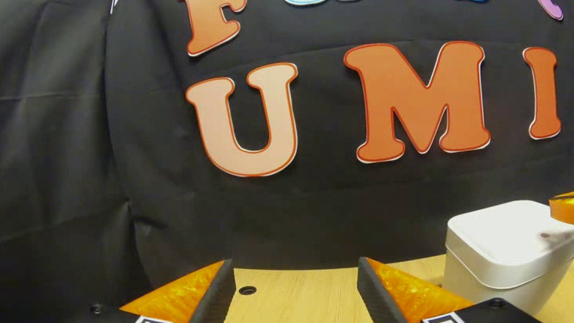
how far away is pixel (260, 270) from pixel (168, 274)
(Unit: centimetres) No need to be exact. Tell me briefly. The estimated distance from pixel (260, 270) to pixel (168, 274) is 31 cm.
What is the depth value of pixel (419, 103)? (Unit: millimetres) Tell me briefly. Seen from the camera, pixel (419, 103) lies at a depth of 477 mm.
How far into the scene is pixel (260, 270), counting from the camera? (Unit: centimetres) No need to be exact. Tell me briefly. Along the camera's viewing axis, pixel (260, 270) is 65 cm out.
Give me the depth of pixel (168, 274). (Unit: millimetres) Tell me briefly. Pixel (168, 274) sits 663 mm from the camera.
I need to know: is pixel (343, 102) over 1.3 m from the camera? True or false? False
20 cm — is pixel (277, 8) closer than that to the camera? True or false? False
